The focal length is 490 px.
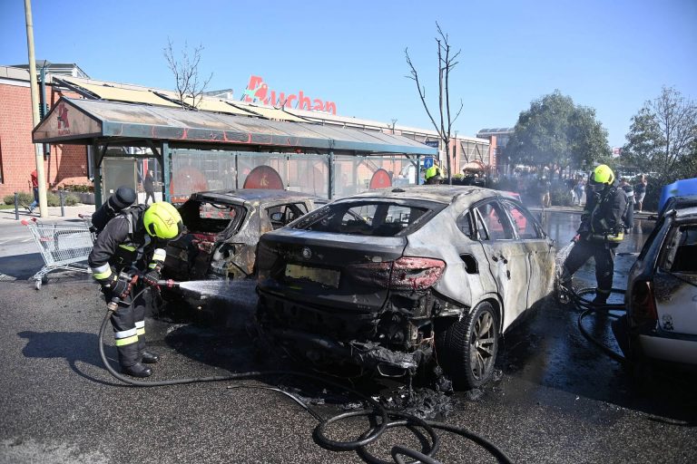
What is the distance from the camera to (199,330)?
557 cm

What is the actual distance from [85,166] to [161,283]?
20167mm

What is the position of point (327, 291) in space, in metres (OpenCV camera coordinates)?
(-0.16, 0.45, 3.66)

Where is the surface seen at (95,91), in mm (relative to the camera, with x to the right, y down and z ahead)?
(-8085, -4485, 15586)

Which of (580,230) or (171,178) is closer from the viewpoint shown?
(580,230)

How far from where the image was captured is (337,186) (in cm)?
1311

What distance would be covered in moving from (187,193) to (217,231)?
11.6 feet

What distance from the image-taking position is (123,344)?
14.2 feet

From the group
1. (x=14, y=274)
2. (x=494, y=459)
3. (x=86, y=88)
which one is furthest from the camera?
(x=86, y=88)

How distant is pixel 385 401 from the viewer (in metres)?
3.80

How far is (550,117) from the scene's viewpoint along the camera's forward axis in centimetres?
2534

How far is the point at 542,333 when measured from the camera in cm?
550

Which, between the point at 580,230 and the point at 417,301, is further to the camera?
the point at 580,230

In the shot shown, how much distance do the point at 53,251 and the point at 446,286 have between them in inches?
261

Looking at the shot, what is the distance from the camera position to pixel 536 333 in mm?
5465

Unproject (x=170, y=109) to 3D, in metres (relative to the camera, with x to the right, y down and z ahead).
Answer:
(-3.94, -2.72, 10.76)

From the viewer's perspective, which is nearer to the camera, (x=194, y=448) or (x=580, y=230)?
(x=194, y=448)

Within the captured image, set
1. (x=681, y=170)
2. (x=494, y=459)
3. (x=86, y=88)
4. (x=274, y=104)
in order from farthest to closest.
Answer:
(x=274, y=104) → (x=681, y=170) → (x=86, y=88) → (x=494, y=459)

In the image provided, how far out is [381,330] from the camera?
3.55m

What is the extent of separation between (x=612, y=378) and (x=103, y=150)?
9.18 meters

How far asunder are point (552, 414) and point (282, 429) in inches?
77.8

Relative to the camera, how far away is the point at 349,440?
3.24 m

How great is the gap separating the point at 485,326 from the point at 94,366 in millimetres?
3540
